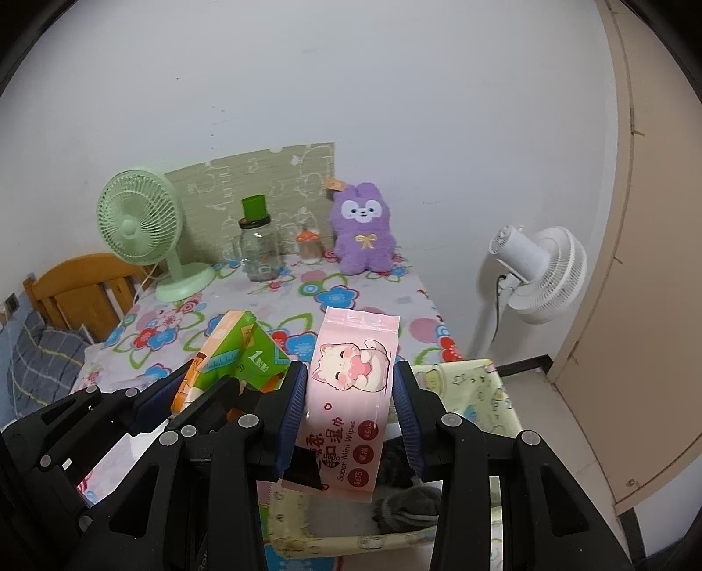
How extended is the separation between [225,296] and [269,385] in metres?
0.450

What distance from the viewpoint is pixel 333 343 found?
12.7 cm

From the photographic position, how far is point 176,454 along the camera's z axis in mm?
56

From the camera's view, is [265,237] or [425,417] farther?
[265,237]

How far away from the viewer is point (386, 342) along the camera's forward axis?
0.127 meters

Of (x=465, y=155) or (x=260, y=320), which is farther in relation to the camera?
(x=465, y=155)

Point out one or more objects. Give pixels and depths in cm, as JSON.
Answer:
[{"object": "yellow fabric basket", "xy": [478, 387], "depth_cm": 24.3}, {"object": "purple plush bunny", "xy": [363, 232], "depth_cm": 56.2}]

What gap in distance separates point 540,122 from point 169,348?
108.7 cm

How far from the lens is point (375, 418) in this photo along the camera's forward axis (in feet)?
0.349

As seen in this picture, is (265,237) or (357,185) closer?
(265,237)

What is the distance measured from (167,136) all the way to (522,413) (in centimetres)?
164.4

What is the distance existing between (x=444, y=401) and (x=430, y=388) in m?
0.030

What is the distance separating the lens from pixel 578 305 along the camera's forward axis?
0.886m

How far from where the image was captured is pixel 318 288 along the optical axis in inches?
21.47

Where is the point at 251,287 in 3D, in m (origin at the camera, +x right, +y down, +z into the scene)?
(-0.214, -0.030, 0.567)

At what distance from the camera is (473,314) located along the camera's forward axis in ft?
2.888

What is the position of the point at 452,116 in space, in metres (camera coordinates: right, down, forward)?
(0.260, -0.464, 0.528)

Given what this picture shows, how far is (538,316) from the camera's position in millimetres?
564
